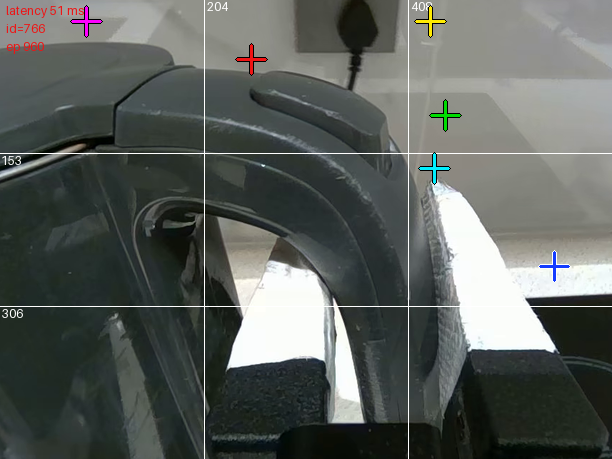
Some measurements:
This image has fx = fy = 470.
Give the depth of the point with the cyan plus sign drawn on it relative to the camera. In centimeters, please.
47.7 cm.
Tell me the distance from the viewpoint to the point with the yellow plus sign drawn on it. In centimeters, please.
39.0 cm.
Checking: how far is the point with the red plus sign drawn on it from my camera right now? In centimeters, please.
39.8 cm.
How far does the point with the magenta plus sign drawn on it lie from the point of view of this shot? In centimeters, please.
37.1 cm.
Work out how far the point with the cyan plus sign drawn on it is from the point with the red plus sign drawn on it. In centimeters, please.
21.4 cm.
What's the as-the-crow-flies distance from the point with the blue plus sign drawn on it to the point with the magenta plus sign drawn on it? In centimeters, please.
55.7 cm.
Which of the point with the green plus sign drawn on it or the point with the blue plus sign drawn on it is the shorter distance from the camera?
The point with the green plus sign drawn on it.
